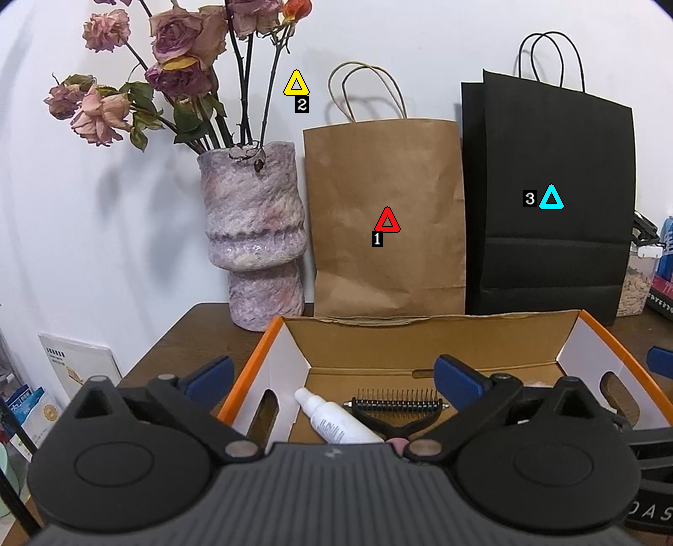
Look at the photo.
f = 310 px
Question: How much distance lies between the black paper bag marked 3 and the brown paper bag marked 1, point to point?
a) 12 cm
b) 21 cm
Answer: b

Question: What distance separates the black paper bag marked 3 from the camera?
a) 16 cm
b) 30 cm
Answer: b

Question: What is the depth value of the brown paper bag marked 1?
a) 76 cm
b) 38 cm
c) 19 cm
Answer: b

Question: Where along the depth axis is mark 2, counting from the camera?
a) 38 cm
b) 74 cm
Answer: a

